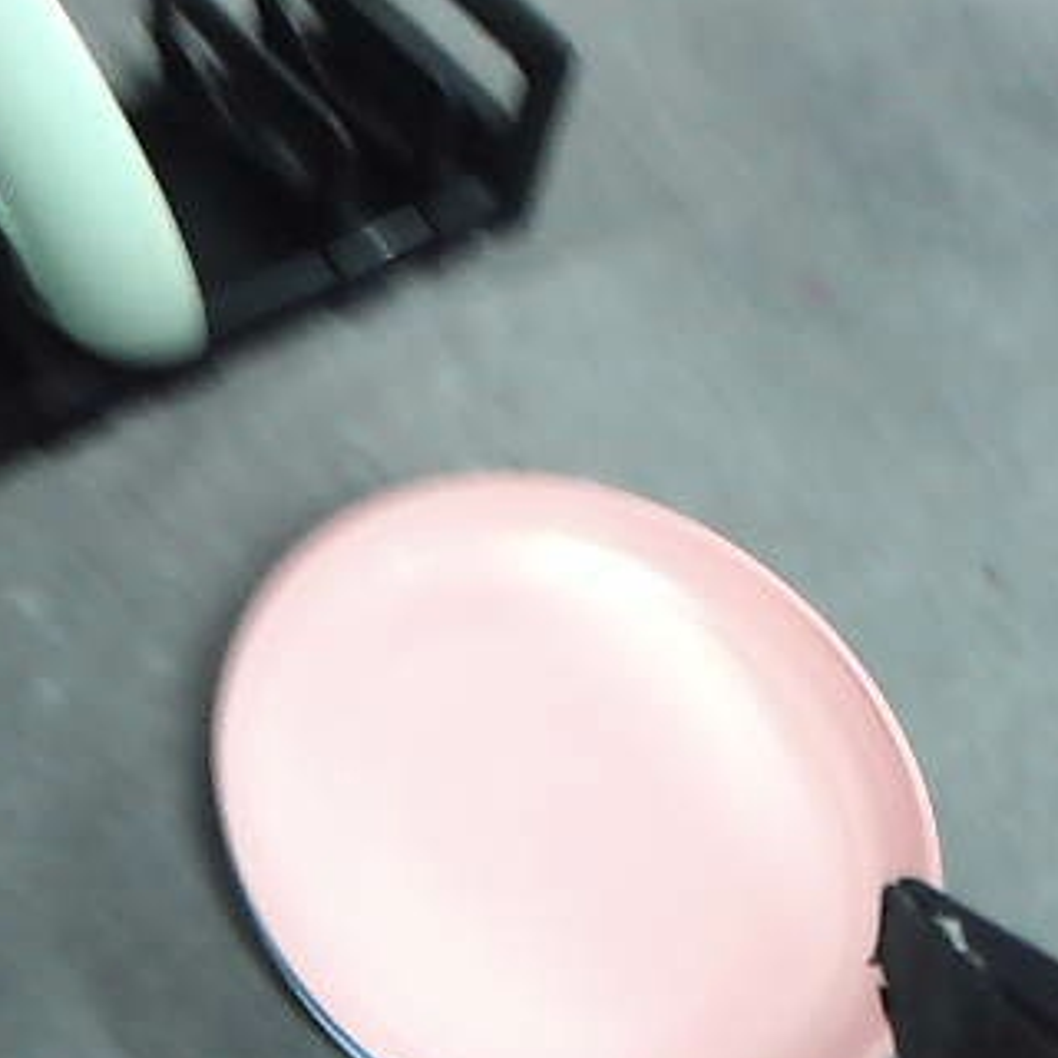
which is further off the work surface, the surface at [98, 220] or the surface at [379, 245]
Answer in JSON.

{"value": "surface at [98, 220]"}

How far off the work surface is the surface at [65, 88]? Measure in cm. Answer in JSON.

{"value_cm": 15.7}

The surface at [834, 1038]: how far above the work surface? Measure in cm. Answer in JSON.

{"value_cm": 1.9}

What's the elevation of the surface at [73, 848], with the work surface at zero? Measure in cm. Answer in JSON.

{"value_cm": 0.0}

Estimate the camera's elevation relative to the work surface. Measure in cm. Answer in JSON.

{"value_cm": 39.1}

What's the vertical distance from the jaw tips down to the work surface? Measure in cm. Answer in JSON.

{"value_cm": 27.4}

